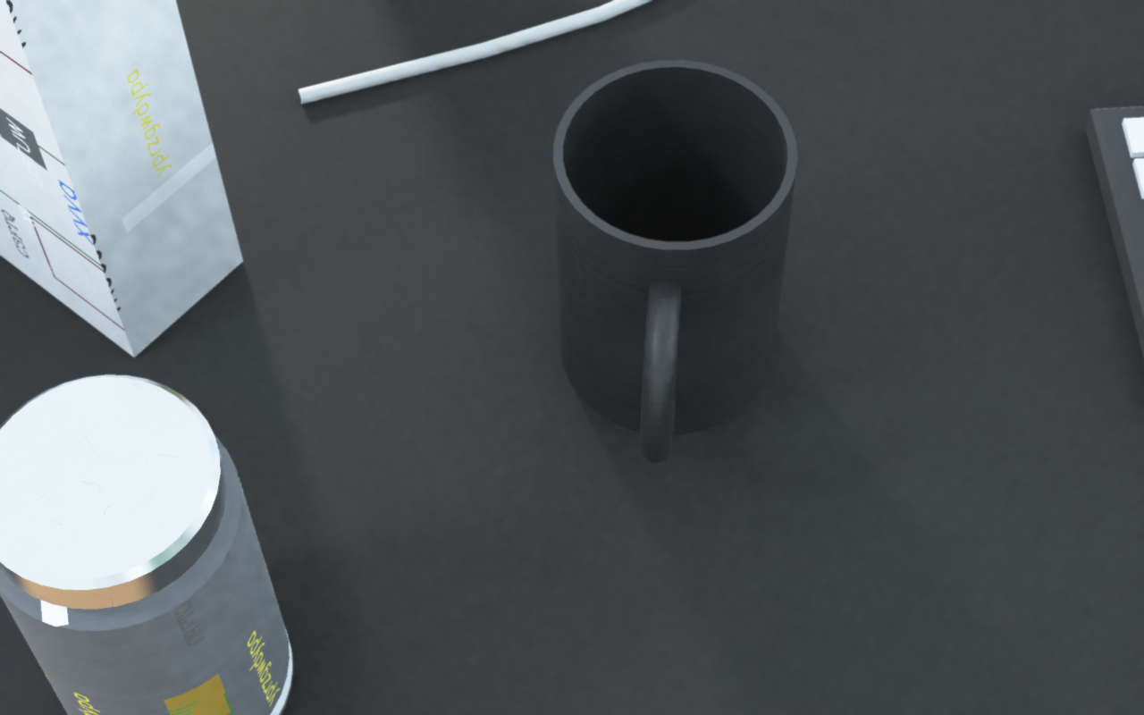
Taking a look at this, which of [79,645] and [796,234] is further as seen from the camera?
[796,234]

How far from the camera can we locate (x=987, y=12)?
0.786 metres

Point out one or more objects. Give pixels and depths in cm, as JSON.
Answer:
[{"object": "jar", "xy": [136, 556], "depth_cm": 50.9}]

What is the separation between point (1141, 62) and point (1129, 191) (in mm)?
78

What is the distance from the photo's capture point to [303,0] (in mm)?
795

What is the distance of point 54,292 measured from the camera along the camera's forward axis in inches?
28.05

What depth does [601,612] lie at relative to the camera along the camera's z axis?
0.645m

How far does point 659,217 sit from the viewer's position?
2.288ft

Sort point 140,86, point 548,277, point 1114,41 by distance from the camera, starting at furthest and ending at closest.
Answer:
point 1114,41
point 548,277
point 140,86

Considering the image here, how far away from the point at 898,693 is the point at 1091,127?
0.788 feet

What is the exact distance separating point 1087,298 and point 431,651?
0.870 feet

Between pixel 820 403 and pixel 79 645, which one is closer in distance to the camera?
pixel 79 645

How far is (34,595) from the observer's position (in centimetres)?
51.7

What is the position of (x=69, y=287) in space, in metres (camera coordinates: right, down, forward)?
(-0.175, -0.024, 0.696)

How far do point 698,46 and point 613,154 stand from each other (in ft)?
0.442

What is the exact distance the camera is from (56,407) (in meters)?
0.534

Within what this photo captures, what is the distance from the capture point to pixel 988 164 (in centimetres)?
74.4

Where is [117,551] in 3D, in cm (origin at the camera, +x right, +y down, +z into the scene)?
(-11.6, 5.0, 51.0)
